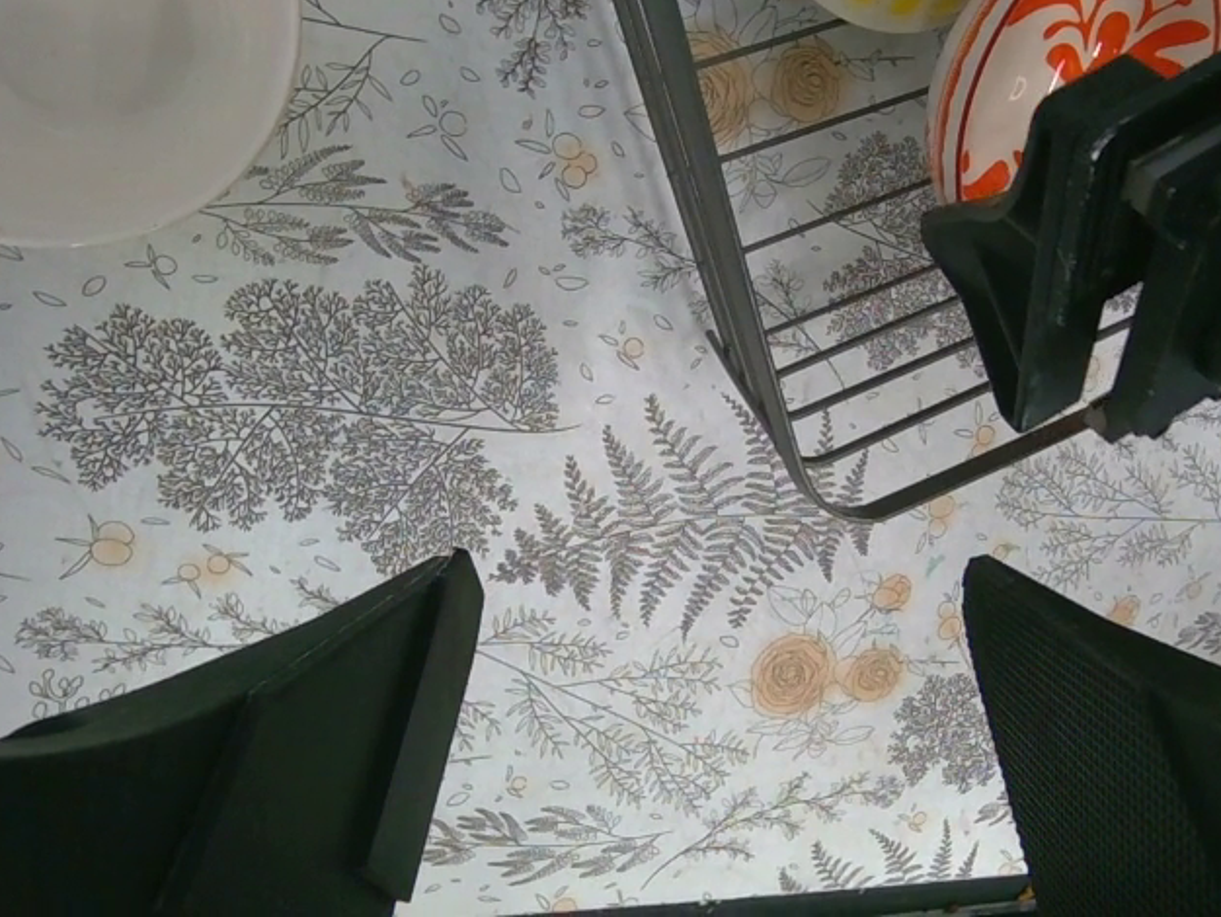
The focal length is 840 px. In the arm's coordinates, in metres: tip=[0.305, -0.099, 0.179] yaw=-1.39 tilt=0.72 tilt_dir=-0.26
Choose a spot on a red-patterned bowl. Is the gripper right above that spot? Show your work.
Red-patterned bowl: pixel (1042, 30)
Spot straight below the gripper: (556, 405)
Gap right in the picture ≈ 0.147 m
Gap up in the picture ≈ 0.124 m
Picture right, in the arm's axes = (cos(yaw), sin(yaw)) = (cos(-1.39), sin(-1.39)) = (0.180, -0.984)
Picture up, in the arm's axes = (-sin(yaw), cos(yaw)) = (0.984, 0.180)
Move = gap right × picture right + gap up × picture up = 0.147 × (0.180, -0.984) + 0.124 × (0.984, 0.180) = (0.148, -0.122) m
Target = tip + move = (0.305, -0.099) + (0.148, -0.122) = (0.453, -0.221) m
Length of the move = √(0.148² + (-0.122)²) = 0.192 m
Lined up (within 0.02 m)? 0.192 ≥ 0.02, so no
